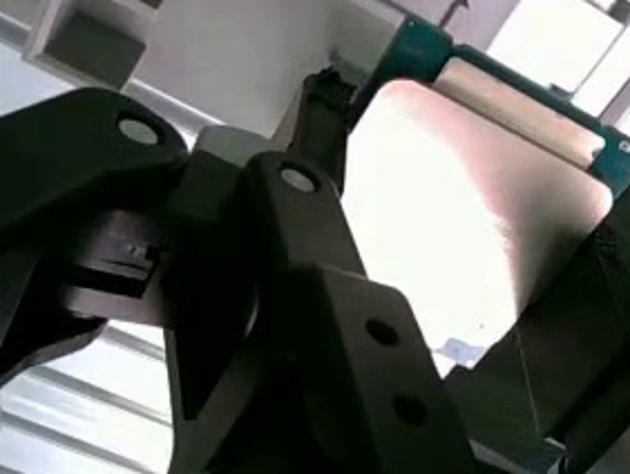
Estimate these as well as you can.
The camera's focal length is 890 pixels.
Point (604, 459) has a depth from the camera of 0.12 m.
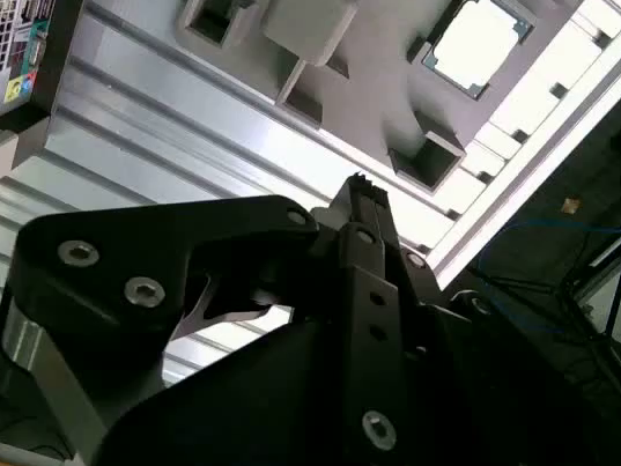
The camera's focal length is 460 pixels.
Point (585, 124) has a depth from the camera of 0.33 m.
